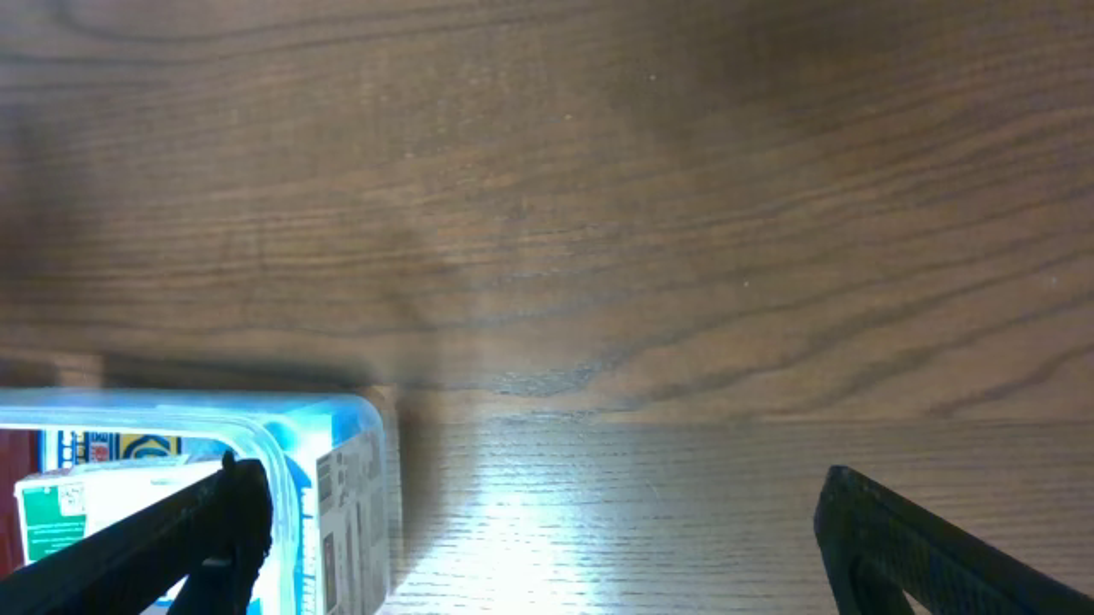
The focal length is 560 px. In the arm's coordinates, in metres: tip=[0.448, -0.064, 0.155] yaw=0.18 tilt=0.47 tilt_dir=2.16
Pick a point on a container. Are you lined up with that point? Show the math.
Container: pixel (282, 427)
Where the gripper would land: (615, 380)
Error right in the image ≈ -0.128 m
Error up in the image ≈ -0.014 m
Image right, in the arm's axes = (cos(yaw), sin(yaw)) = (cos(0.18), sin(0.18)) = (0.984, 0.179)
Image up, in the arm's axes = (-sin(yaw), cos(yaw)) = (-0.179, 0.984)
Move = error right × image right + error up × image up = -0.128 × (0.984, 0.179) + (-0.014) × (-0.179, 0.984) = (-0.123, -0.037) m
Goal = tip + move = (0.448, -0.064) + (-0.123, -0.037) = (0.325, -0.101) m
Length of the move = √((-0.123)² + (-0.037)²) = 0.128 m
Lined up (within 0.02 m)? 0.128 ≥ 0.02, so no
